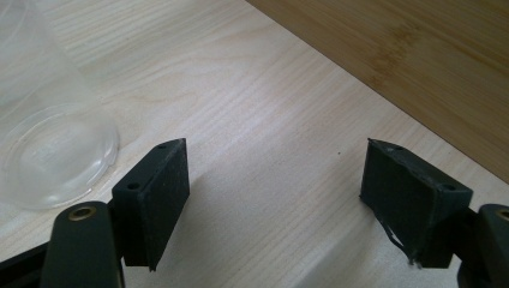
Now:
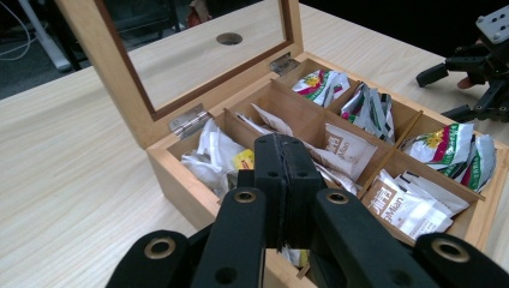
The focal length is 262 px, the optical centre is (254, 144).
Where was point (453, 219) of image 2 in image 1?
out of view
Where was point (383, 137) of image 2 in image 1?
out of view
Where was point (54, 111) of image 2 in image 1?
out of view
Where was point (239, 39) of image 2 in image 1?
out of view
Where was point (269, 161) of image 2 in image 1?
on the gripper
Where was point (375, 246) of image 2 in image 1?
on the gripper
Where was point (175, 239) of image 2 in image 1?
on the gripper
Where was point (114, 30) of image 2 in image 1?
out of view
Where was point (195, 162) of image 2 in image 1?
out of view
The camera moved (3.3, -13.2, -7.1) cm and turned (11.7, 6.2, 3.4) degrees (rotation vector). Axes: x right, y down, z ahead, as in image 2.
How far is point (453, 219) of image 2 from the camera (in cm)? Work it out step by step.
Match in image 1: out of view, so can't triangulate
Depth ~ 21.6 cm
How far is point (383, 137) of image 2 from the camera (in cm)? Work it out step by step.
Match in image 1: out of view, so can't triangulate
Depth ~ 23.3 cm
